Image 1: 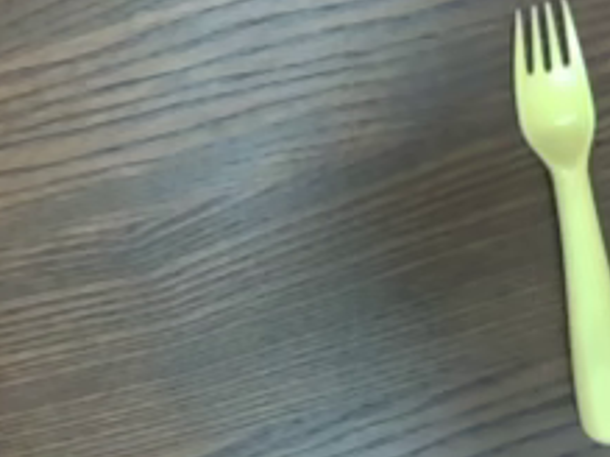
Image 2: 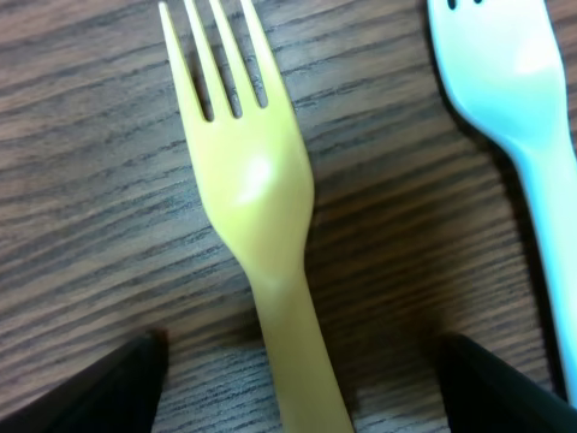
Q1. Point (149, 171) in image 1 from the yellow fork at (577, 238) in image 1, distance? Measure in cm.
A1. 15.6

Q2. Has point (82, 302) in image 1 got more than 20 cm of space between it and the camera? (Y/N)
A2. Y

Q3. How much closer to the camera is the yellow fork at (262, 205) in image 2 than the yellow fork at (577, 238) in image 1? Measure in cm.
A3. 23.6

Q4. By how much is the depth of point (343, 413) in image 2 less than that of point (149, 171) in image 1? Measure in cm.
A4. 24.5

